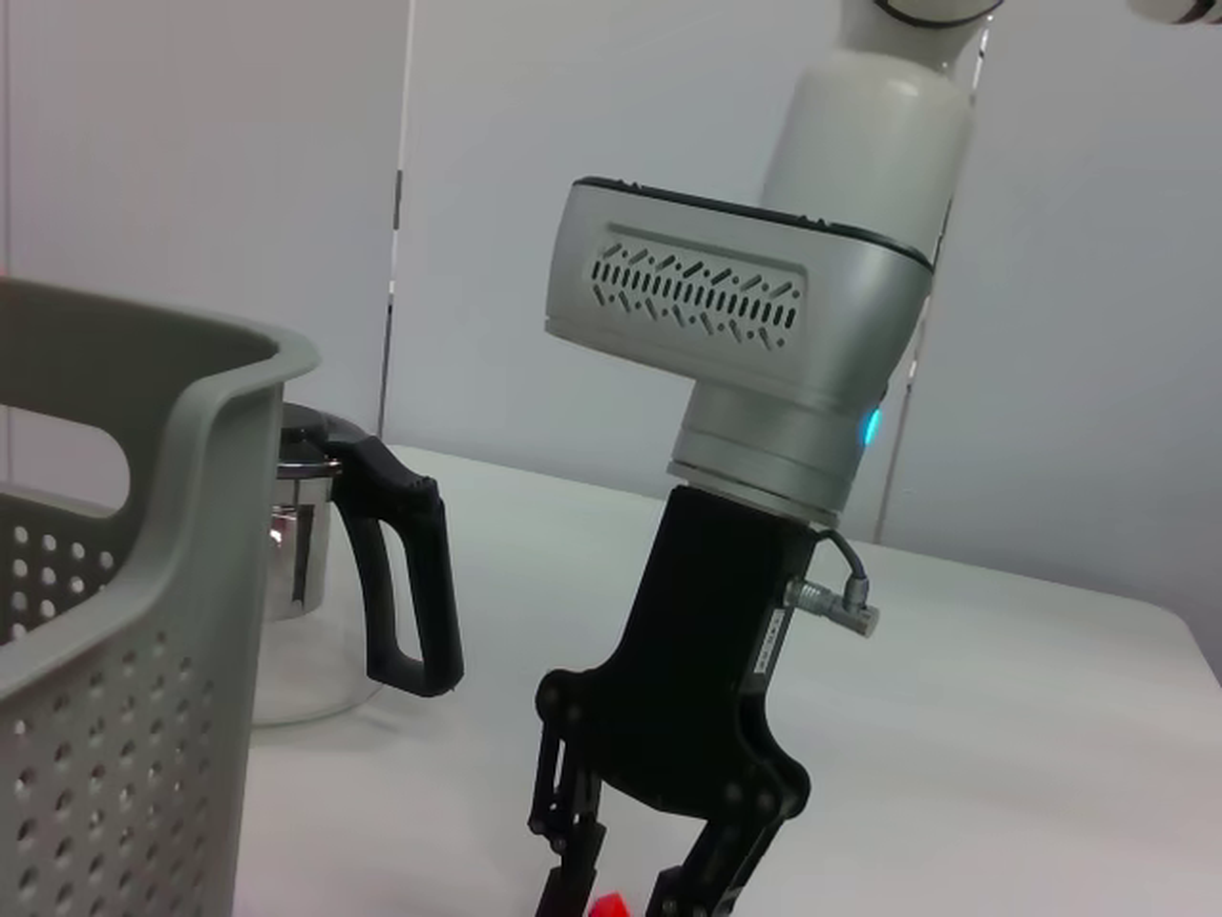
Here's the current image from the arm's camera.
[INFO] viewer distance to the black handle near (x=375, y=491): 46.5 centimetres
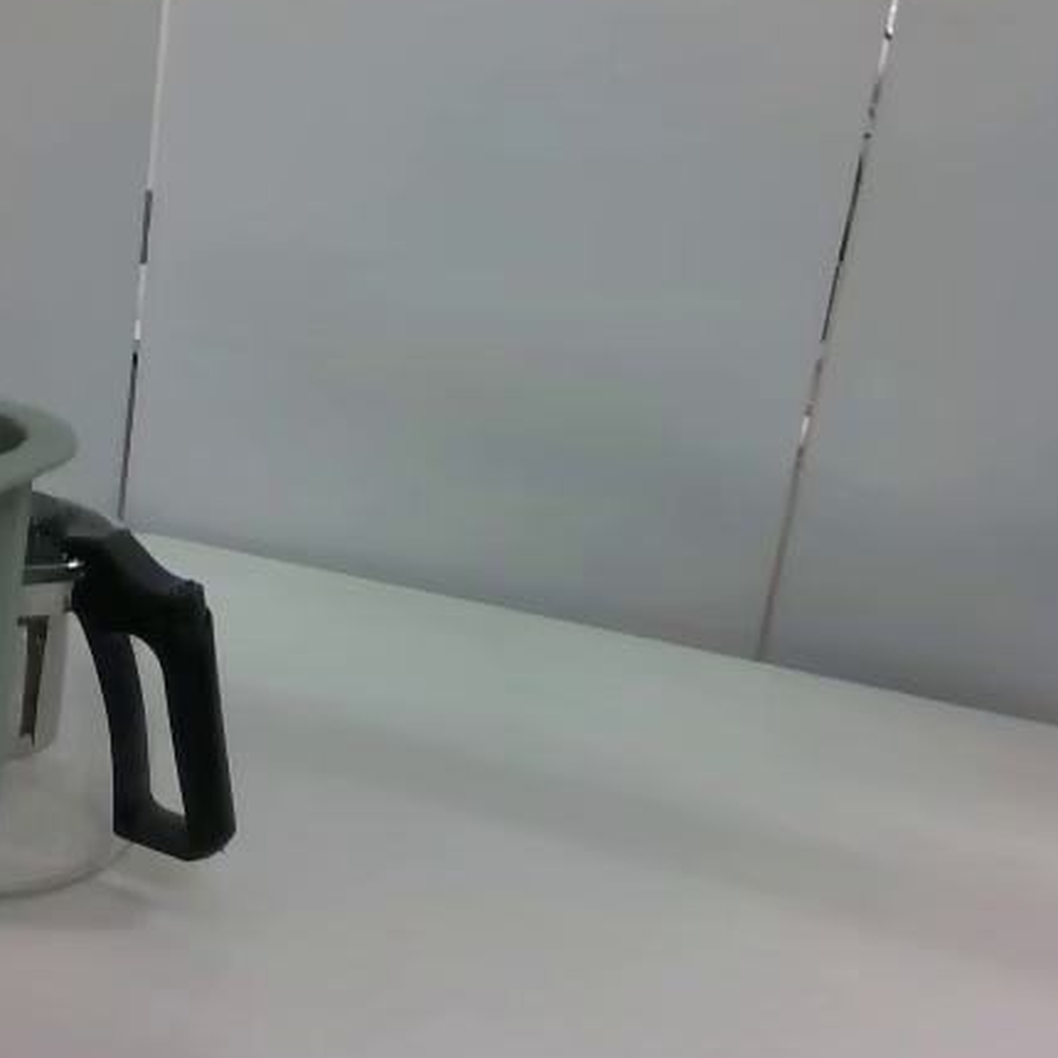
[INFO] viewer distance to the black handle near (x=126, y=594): 47.5 centimetres
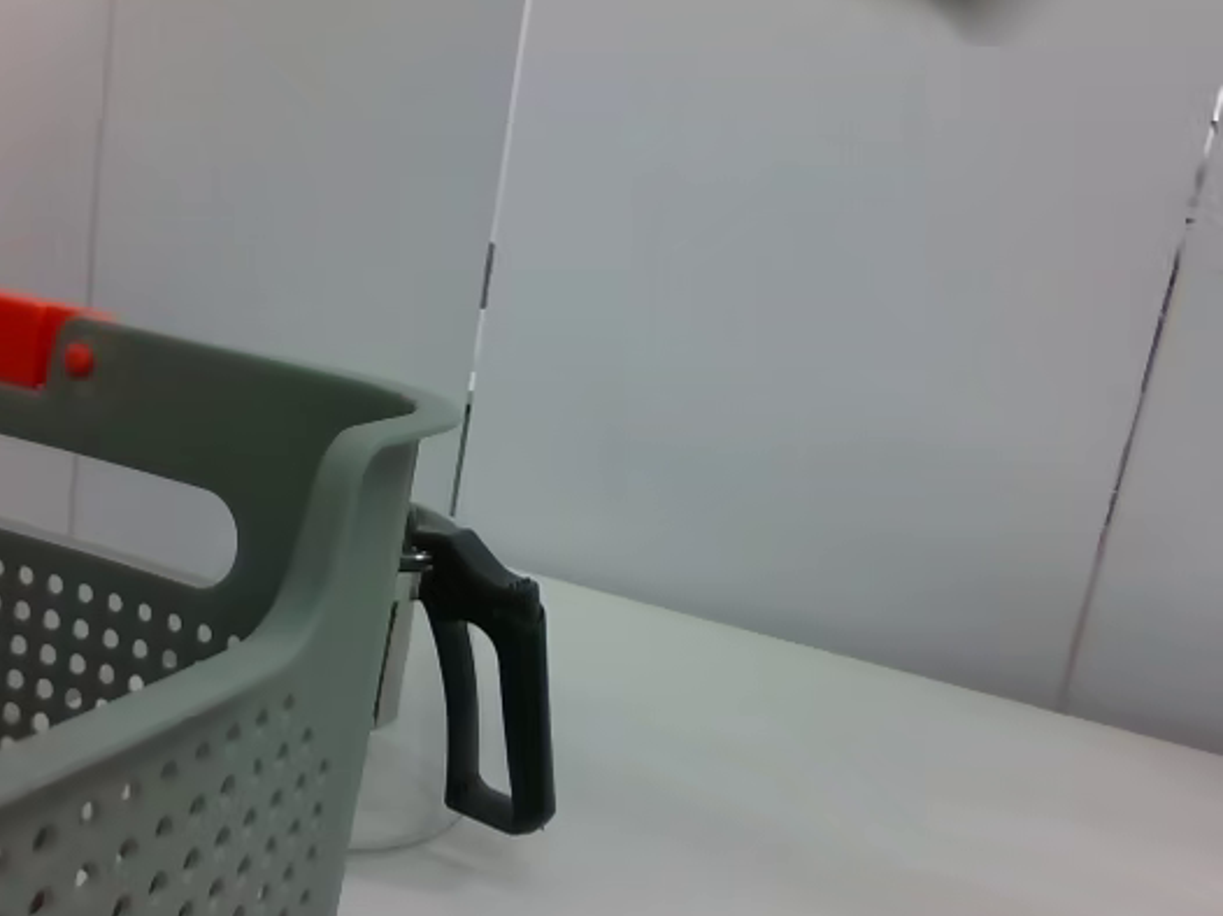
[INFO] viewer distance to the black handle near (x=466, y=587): 49.5 centimetres
